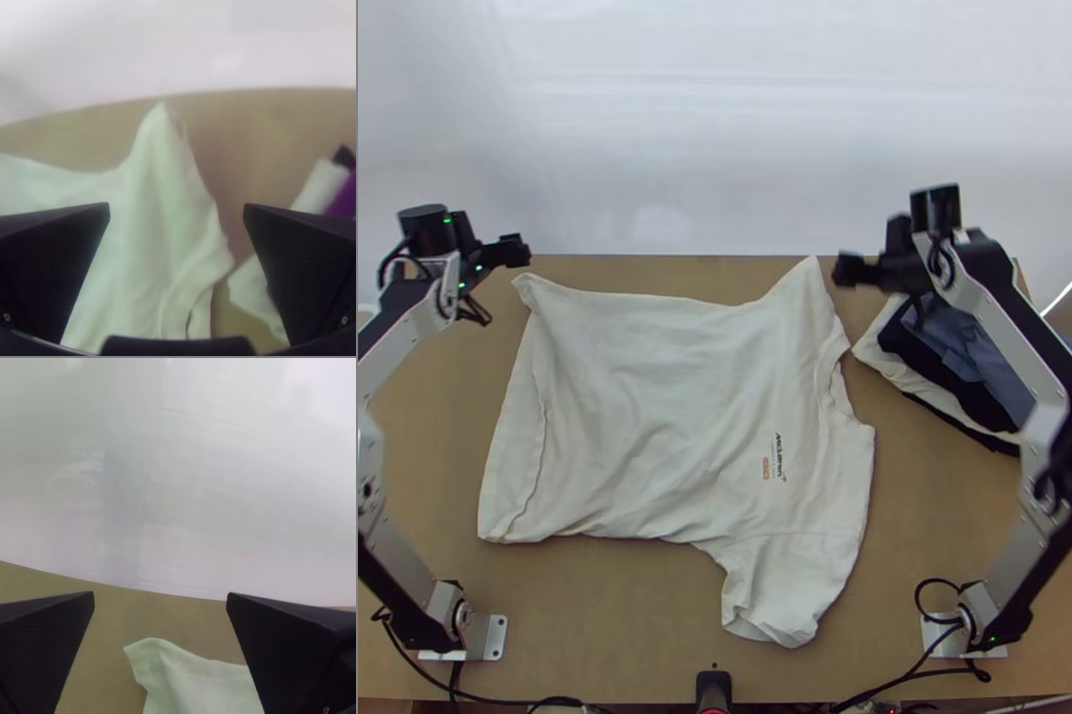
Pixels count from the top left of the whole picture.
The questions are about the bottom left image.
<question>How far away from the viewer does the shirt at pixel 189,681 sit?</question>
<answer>219 millimeters</answer>
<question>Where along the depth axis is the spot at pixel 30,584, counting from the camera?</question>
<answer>264 millimeters</answer>
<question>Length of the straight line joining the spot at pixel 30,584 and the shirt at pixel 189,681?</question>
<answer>245 millimeters</answer>
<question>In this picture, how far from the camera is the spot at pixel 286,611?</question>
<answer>66 millimeters</answer>
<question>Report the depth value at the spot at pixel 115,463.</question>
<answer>307 millimeters</answer>
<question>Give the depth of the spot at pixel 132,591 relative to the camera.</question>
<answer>299 millimeters</answer>
